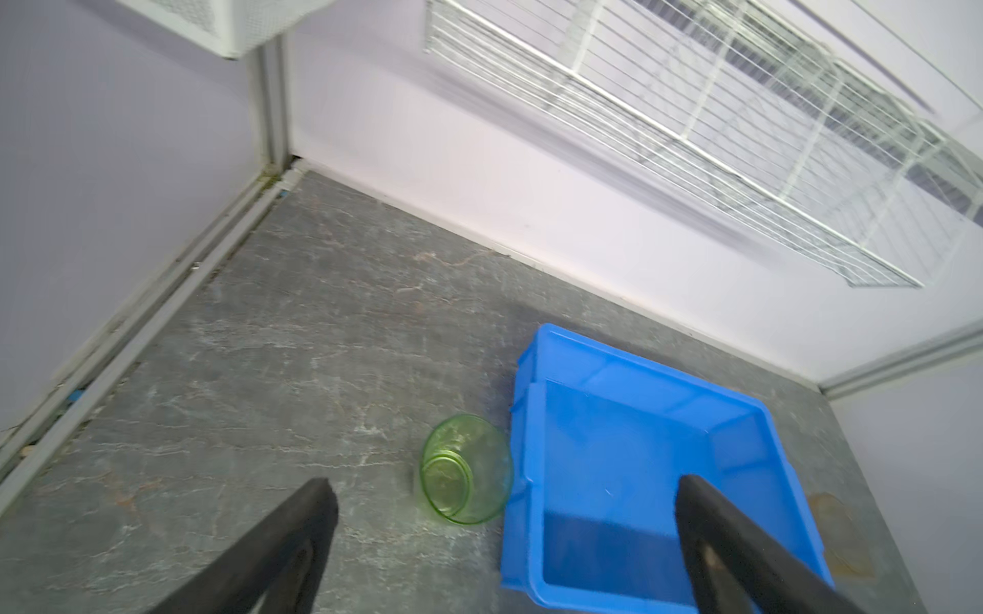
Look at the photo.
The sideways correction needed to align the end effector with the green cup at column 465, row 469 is 3.2 centimeters to the left.
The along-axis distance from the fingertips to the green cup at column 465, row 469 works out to 20.0 centimeters.
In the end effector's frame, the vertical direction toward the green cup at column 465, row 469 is down.
